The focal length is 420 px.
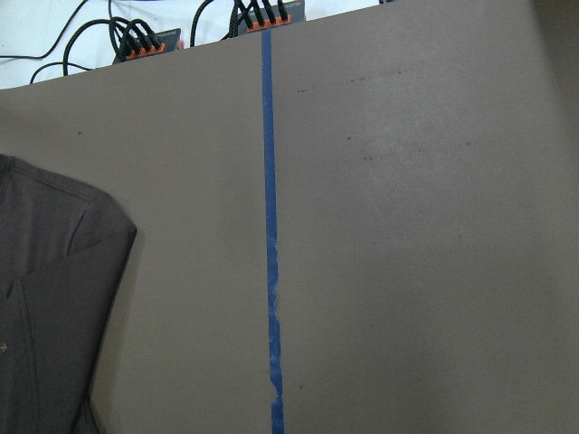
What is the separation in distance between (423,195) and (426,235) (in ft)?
0.11

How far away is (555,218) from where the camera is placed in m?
0.32

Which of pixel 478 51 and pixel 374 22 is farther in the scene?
pixel 374 22

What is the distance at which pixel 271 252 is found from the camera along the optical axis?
14.53 inches

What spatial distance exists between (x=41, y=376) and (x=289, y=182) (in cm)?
29.1

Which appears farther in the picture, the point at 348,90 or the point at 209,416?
the point at 348,90

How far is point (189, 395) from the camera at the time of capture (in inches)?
13.91

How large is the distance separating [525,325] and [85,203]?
1.347ft

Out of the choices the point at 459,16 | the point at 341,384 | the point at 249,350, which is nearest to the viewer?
the point at 341,384

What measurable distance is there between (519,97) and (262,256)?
0.26 m

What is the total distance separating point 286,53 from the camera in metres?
0.42

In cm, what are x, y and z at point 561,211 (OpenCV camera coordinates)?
(20.8, -0.3, 32.1)

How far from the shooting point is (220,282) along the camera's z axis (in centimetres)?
37.3

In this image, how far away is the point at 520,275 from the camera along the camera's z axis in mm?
316

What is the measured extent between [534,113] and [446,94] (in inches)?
2.83

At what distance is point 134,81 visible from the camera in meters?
0.46

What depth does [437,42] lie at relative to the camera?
38.3cm

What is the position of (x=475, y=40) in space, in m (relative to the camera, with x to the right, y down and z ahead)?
(0.166, -0.158, 0.375)

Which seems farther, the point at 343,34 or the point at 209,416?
the point at 343,34

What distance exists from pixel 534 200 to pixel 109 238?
14.79 inches

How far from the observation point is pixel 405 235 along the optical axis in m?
0.34

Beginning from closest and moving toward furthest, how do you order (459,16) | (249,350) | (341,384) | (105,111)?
(341,384)
(249,350)
(459,16)
(105,111)

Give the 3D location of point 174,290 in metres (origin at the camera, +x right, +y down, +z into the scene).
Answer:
(-0.106, 0.069, 0.382)
